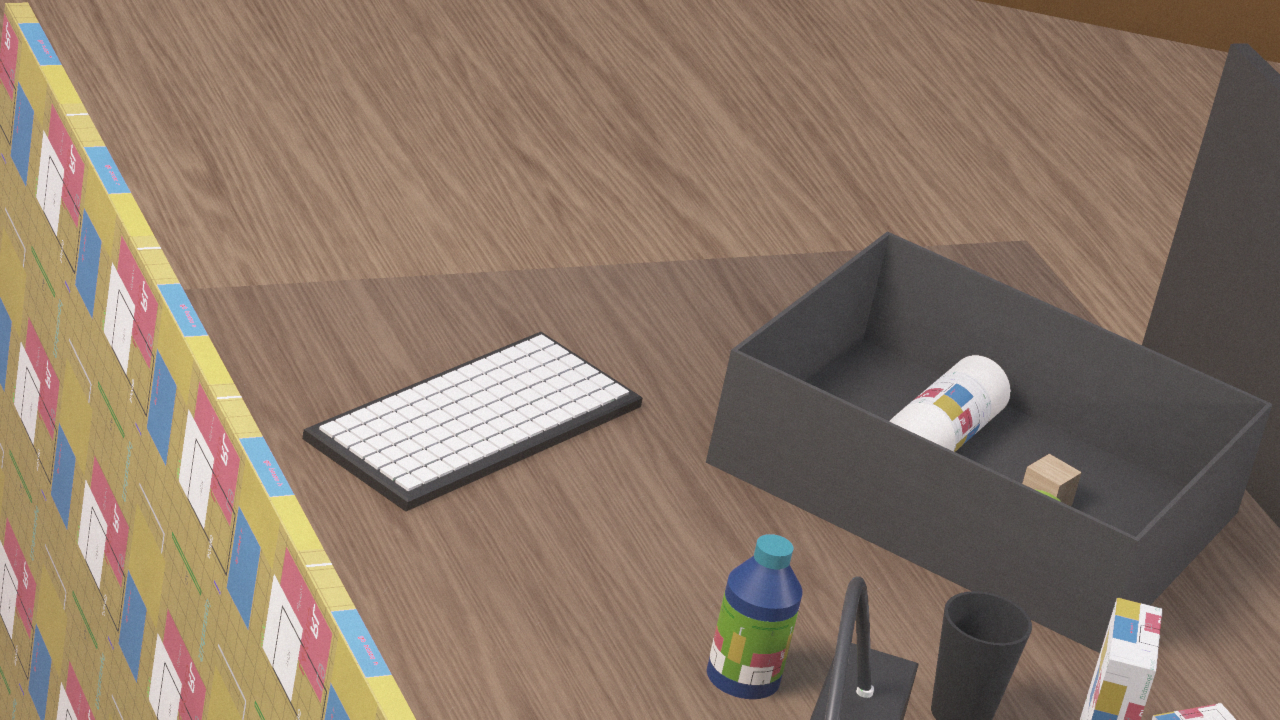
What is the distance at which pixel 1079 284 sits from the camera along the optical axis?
530.1 cm

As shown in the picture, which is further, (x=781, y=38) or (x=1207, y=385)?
(x=781, y=38)

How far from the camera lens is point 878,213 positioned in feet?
17.629

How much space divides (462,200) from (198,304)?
1834mm

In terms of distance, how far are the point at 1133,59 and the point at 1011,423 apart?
8.605ft

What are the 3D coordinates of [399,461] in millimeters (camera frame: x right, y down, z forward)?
(-207, 87, 3179)

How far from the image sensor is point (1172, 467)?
3.399m

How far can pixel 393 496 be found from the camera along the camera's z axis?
3.149 meters

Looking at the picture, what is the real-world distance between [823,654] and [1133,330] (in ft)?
7.294

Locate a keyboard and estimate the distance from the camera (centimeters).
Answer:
[471,420], 325.4 centimeters

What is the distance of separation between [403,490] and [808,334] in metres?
0.446

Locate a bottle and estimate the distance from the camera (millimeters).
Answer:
(756, 622), 2968 millimeters

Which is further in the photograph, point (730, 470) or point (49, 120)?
point (730, 470)

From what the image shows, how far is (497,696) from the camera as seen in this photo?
2.951m

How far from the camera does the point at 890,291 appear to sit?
3.486 metres

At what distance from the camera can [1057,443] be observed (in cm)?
342.6

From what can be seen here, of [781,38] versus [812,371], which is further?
[781,38]

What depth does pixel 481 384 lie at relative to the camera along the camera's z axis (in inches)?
130.21

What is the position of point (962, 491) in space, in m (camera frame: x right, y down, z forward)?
(0.276, 0.113, 3.164)
